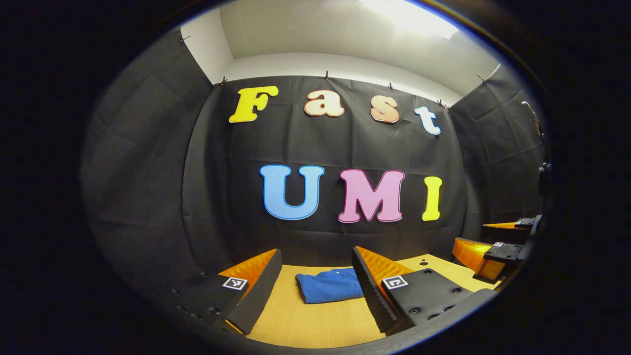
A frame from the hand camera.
How far off is the surface at 356,132 from the surface at 368,90? Answer in millimetres. Leave out the unit.
451
Check which of the surface at 336,286 and the surface at 356,132 is farther from the camera.
surface at 356,132
I'd like to know which is nearer the camera: the surface at 395,248 or the surface at 301,97.
surface at 395,248
The surface at 269,96 is how far from the camera? Answer in millimetres. Leave out the unit.
885
Find the depth of the surface at 320,73. Answer in millimetres. Leave out the unit.
982
The surface at 368,90: more than 600 millimeters from the lens or not? True or false?
True
